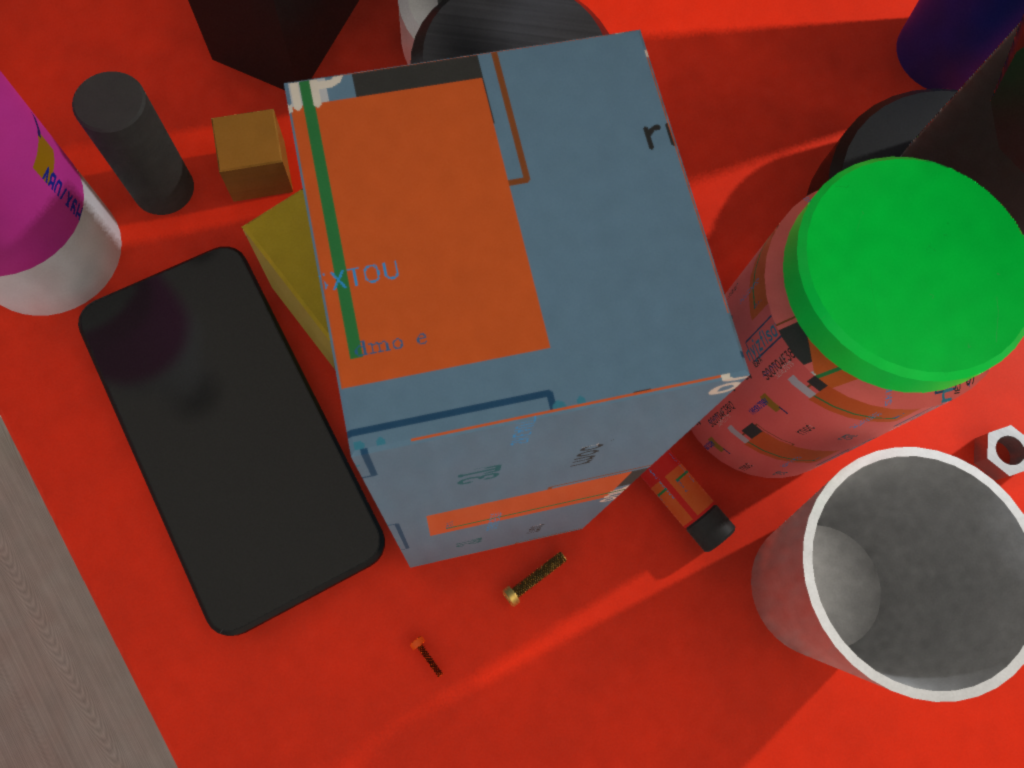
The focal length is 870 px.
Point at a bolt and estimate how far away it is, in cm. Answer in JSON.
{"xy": [533, 579], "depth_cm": 33.8}
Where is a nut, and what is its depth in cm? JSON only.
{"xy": [990, 456], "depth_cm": 36.0}
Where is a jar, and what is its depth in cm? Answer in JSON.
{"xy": [867, 314], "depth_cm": 23.9}
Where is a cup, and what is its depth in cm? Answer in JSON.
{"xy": [901, 576], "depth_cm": 33.5}
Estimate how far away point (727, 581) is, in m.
0.35
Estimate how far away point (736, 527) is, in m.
0.35
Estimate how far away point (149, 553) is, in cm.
33.7
